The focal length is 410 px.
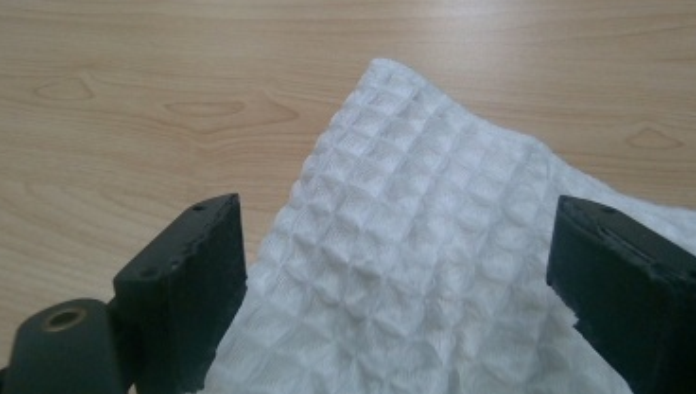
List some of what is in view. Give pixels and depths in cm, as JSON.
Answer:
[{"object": "white waffle-weave cloth", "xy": [415, 273], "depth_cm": 13.2}]

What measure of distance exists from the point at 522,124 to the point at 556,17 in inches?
2.98

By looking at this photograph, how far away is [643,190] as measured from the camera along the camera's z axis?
0.486 ft

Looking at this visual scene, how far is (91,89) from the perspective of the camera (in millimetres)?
197

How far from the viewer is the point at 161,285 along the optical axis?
62 mm

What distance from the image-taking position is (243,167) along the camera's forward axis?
166mm

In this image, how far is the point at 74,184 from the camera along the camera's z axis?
0.168m

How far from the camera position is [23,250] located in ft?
0.503

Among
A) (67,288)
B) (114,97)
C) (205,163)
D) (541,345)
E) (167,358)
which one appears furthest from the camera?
(114,97)

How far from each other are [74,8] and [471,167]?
235 millimetres

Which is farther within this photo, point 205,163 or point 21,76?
point 21,76

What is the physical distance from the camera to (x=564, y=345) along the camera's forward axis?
99 millimetres

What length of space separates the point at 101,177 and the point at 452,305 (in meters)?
0.145

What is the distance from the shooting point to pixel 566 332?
0.331 feet

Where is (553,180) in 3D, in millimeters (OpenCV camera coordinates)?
(77, -6, 150)

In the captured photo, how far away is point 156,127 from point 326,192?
84 mm

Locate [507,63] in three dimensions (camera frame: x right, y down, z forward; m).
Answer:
(0.074, -0.062, 0.187)

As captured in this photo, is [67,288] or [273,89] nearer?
[67,288]
